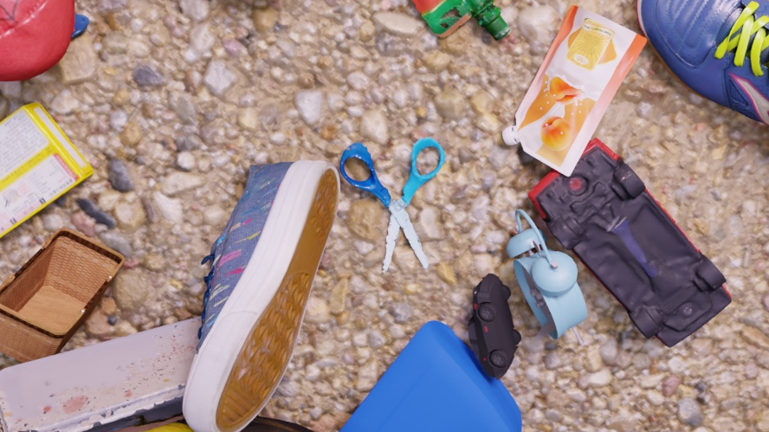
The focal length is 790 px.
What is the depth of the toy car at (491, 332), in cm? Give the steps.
Edges: (481, 280), (504, 375)
Actual size ≈ 8.5 cm
Apparent size = √((504 - 481)² + (375 - 280)²) = 98 px
Depth = focal length × actual size / apparent size = 790 × 8.5 / 98 = 68.5 cm
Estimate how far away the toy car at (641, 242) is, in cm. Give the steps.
Edges: (554, 171), (694, 332)
Actual size ≈ 17.7 cm
Apparent size = √((694 - 554)² + (332 - 171)²) = 213 px
Depth = focal length × actual size / apparent size = 790 × 17.7 / 213 = 65.6 cm
